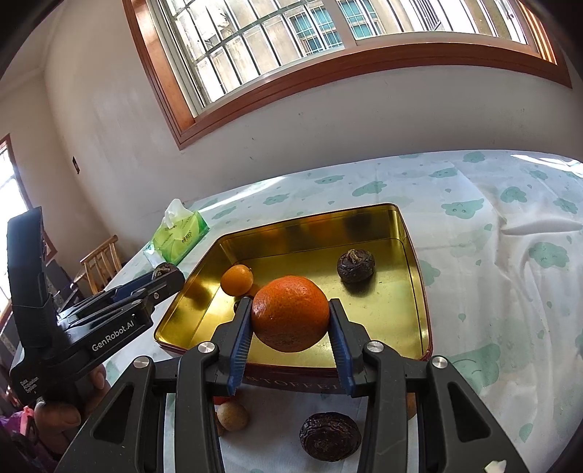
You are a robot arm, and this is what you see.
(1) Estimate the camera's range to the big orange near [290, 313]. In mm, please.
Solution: 98 mm
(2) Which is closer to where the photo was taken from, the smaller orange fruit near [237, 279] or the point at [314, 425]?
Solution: the point at [314, 425]
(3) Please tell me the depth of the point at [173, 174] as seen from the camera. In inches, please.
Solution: 36.9 in
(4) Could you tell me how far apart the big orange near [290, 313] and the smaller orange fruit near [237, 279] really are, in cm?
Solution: 16.2 cm
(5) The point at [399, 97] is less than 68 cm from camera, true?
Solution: yes
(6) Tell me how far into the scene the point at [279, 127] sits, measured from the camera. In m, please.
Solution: 0.625 m
